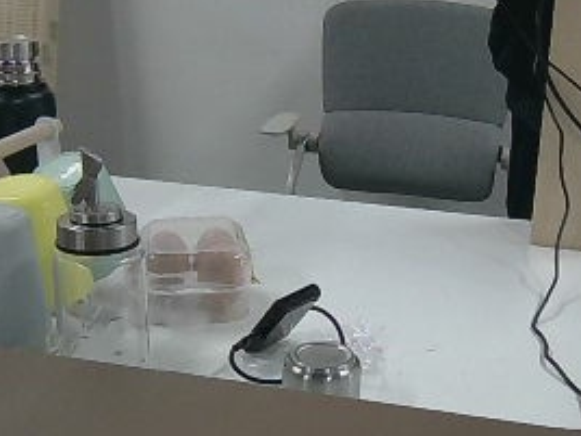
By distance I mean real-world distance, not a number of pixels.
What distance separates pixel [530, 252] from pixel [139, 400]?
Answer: 64 cm
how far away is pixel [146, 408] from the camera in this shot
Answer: 54 cm
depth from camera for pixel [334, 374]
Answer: 70 cm
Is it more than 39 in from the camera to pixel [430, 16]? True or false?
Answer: true
